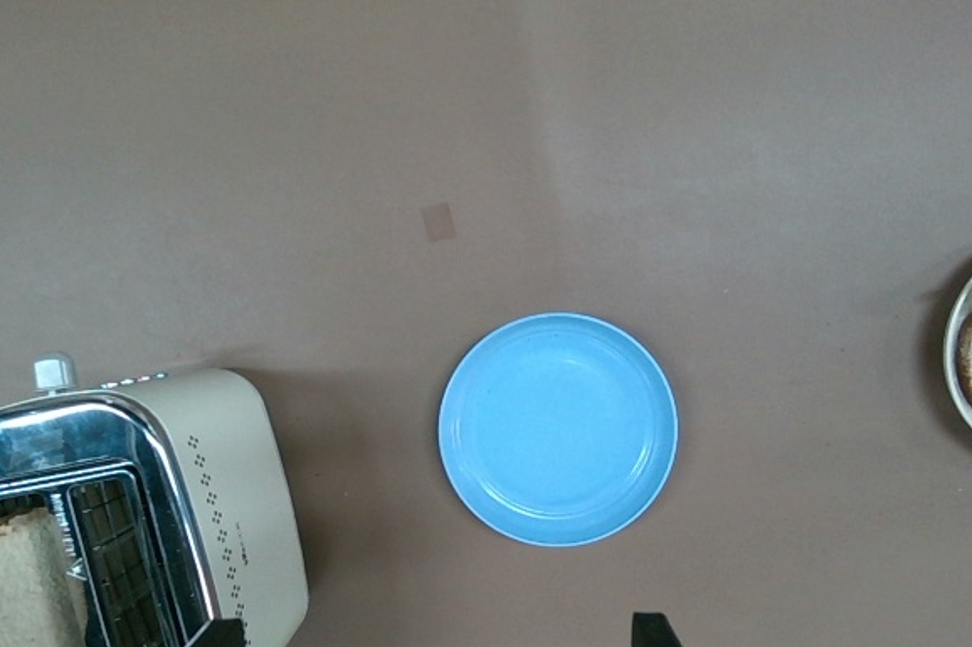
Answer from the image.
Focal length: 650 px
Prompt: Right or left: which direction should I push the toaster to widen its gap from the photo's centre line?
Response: Left

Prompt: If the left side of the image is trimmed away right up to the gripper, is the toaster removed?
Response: Yes

